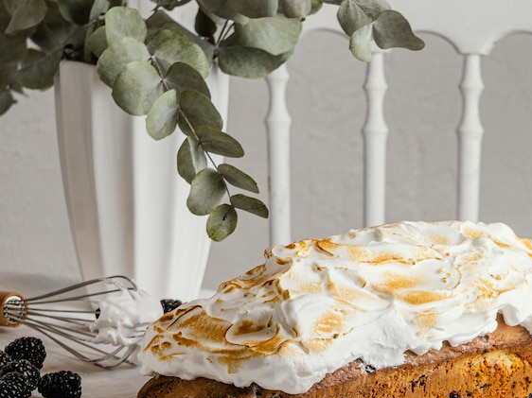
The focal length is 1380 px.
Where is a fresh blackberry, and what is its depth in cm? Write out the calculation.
Pixel: (61, 387)
Edge pixels: (37, 387), (81, 387)
Size in pixels = 81 − 37 = 44 px
Actual size ≈ 2.8 cm
Distance = focal length × actual size ÷ size in pixels = 1380 × 2.8 ÷ 44 = 87.8 cm
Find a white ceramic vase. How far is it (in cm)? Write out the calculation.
Pixel: (127, 190)
Edge pixels: (74, 61), (176, 298)
Size in pixels = √((176 − 74)² + (298 − 61)²) = 258 px
Actual size ≈ 20.6 cm
Distance = focal length × actual size ÷ size in pixels = 1380 × 20.6 ÷ 258 = 110.2 cm
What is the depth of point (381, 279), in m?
0.77
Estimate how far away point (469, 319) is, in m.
0.78
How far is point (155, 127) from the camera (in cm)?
94.0
